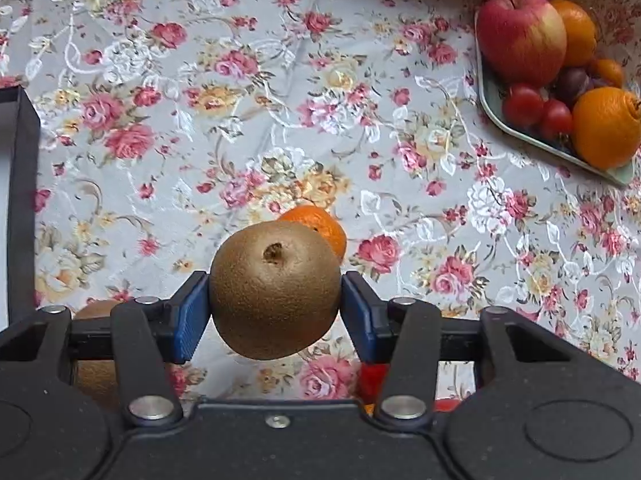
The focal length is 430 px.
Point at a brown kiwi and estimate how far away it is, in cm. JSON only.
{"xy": [276, 292], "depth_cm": 12.5}
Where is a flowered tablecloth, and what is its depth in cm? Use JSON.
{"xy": [218, 66], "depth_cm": 28.1}
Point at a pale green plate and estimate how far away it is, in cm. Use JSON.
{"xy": [505, 121], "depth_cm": 30.3}
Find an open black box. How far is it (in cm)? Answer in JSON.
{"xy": [24, 164], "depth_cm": 20.6}
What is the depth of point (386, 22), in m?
0.327
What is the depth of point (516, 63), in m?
0.280
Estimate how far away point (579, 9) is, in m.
0.295
